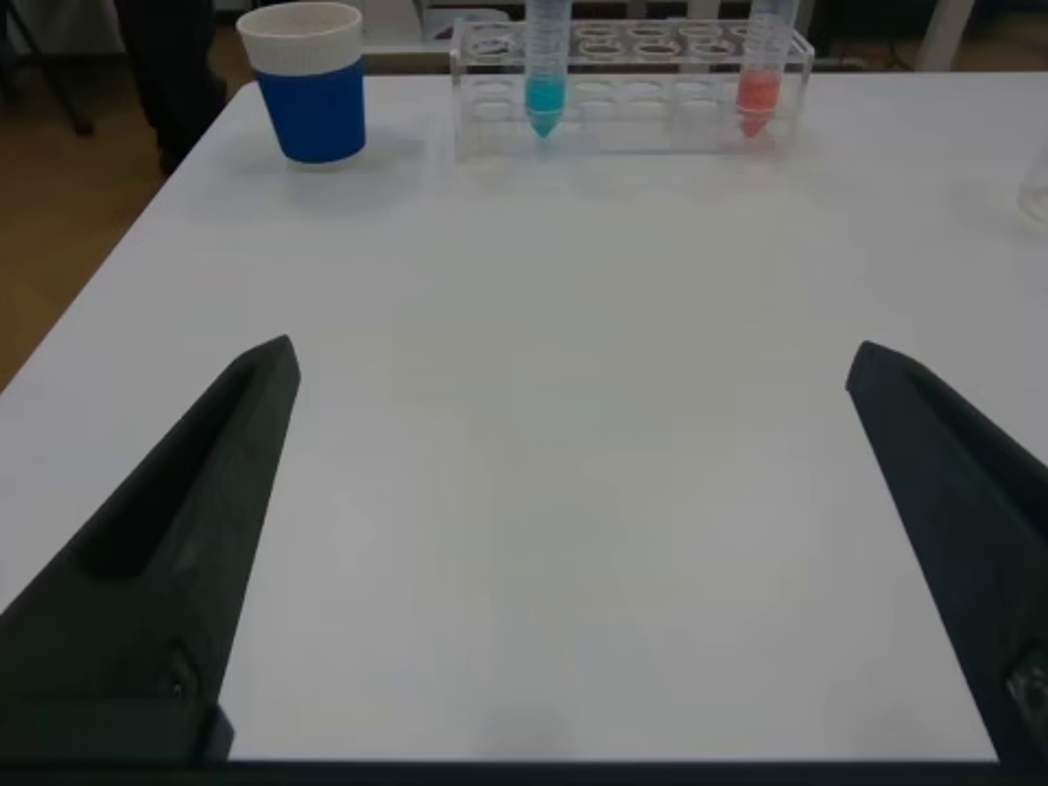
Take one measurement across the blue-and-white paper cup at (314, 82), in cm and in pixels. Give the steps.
Actual size ≈ 6.4 cm
Edge pixels: (257, 84), (360, 81)
Size in pixels = √((360 − 257)² + (84 − 81)²) = 103 px
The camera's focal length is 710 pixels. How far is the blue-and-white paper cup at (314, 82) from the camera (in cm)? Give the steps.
Distance from the camera = focal length × actual size ÷ size in pixels = 710 × 6.4 ÷ 103 = 44.1 cm
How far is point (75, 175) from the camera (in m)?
2.063
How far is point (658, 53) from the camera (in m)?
0.499
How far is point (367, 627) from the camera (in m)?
0.242
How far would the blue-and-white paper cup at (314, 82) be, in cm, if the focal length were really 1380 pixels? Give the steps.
Distance from the camera = focal length × actual size ÷ size in pixels = 1380 × 6.4 ÷ 103 = 85.7 cm
